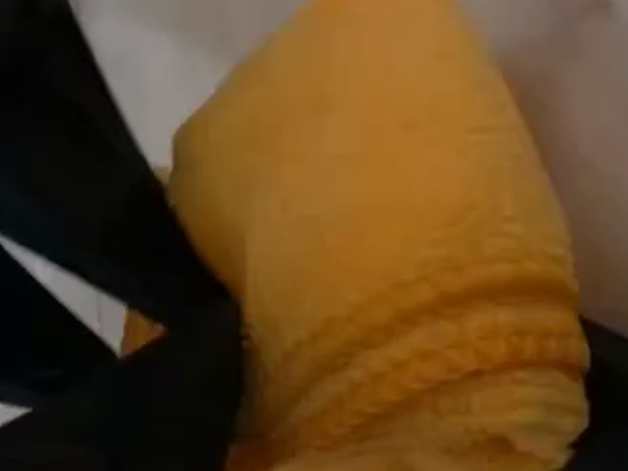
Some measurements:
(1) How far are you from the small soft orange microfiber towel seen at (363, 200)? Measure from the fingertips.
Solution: roughly 3.0 cm
